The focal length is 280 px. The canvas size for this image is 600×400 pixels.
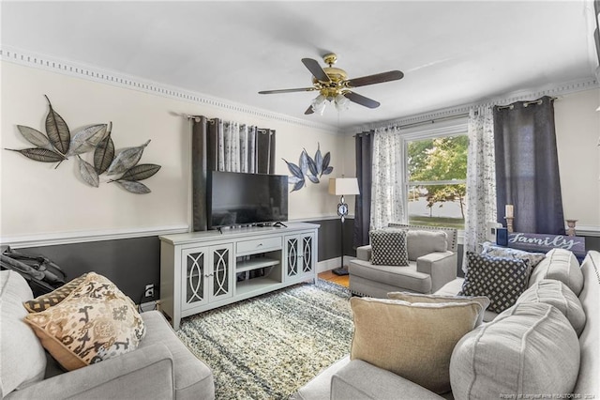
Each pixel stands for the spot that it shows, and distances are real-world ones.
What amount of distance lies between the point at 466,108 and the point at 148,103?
3857mm

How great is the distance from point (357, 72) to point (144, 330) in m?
2.68

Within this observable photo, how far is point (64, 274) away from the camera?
2479mm

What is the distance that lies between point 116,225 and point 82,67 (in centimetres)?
149

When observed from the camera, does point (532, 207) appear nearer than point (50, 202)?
No

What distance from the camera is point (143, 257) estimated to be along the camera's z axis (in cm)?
295

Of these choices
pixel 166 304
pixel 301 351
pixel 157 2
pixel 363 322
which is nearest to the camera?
pixel 363 322

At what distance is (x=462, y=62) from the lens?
98.4 inches

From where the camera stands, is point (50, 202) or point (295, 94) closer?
point (50, 202)

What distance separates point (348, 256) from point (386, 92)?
2917 millimetres

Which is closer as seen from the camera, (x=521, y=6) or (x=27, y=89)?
(x=521, y=6)

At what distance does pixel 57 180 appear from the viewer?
2488 mm

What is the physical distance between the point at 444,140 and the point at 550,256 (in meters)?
2.40

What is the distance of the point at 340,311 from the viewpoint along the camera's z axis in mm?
3072

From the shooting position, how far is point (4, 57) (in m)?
2.25

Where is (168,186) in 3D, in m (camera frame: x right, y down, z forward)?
(-1.47, -0.15, 3.13)

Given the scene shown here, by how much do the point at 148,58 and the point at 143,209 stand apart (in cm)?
146

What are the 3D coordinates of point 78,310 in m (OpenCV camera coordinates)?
(-1.02, 0.50, 1.29)

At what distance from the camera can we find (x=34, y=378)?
1069mm

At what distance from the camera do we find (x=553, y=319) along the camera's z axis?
0.93 m

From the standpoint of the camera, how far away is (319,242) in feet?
15.5

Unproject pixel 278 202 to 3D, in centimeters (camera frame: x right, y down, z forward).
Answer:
(-29, 3, 384)

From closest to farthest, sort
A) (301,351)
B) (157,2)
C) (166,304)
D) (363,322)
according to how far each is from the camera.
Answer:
(363,322) → (157,2) → (301,351) → (166,304)
